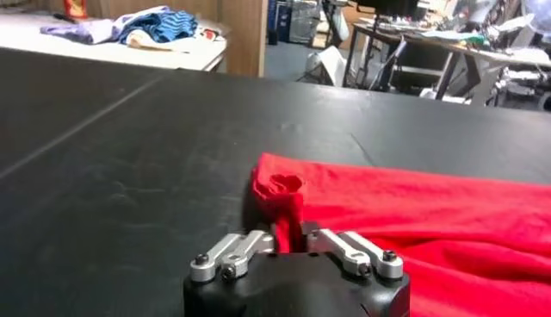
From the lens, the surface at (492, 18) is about 226.8 centimetres away.
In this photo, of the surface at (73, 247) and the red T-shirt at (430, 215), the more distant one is the red T-shirt at (430, 215).
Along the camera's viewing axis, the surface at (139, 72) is 54.0 centimetres out.
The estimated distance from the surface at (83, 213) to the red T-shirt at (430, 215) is 27.8 centimetres.
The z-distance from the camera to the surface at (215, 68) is 109.6 centimetres.
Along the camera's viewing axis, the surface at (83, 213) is 21.5 centimetres out.
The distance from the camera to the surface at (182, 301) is 16.5 centimetres.
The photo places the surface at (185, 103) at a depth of 43.0 centimetres.
